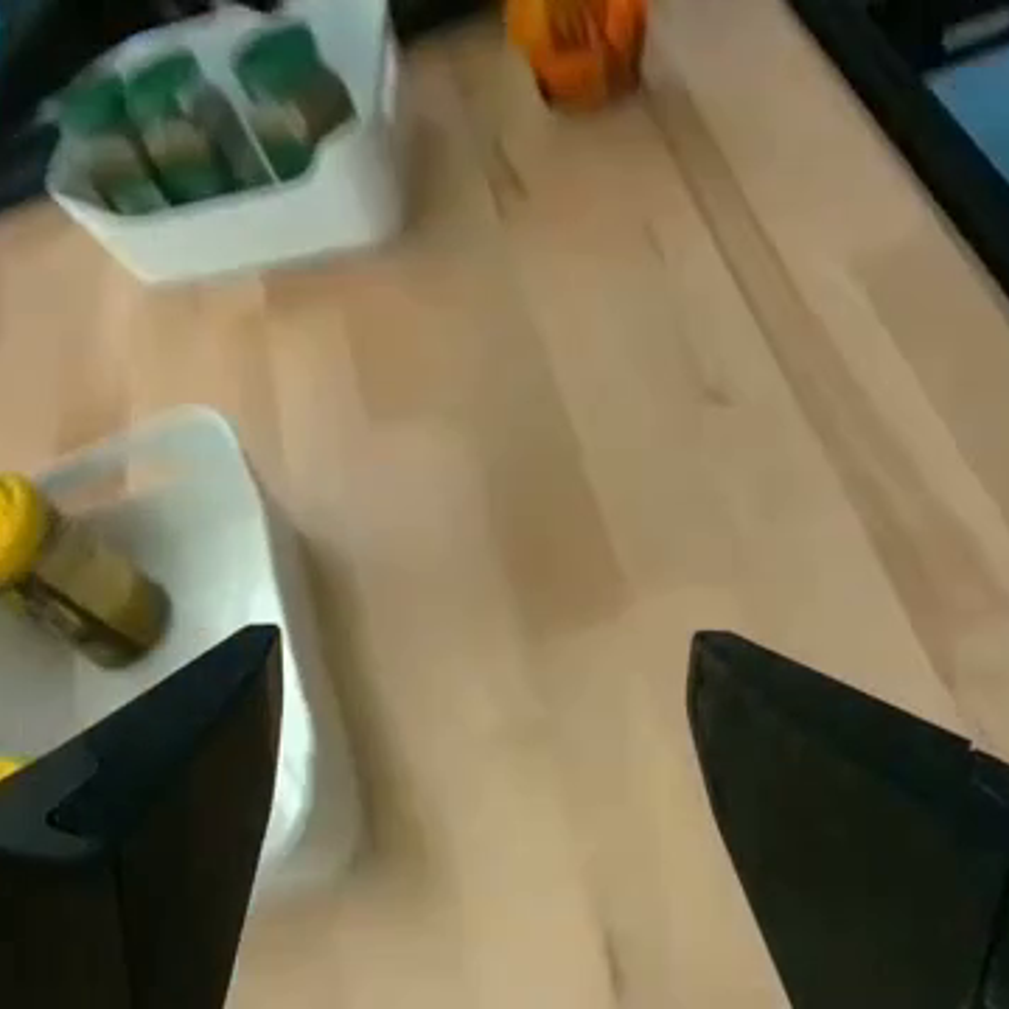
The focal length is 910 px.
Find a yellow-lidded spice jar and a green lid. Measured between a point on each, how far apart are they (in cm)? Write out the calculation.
Yellow-lidded spice jar: pixel (26, 556), depth ≈ 35.5 cm
Green lid: pixel (158, 85), depth ≈ 48.8 cm
Difference across the image ≈ 24.9 cm
Depth difference = 48.8 - 35.5 = 13.3 cm
Distance = sqrt(difference across the image^2 + depth difference^2) = sqrt(24.9^2 + 13.3^2) = 28.2 cm
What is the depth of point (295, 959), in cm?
34.8
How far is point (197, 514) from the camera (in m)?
0.441
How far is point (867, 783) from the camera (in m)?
0.070
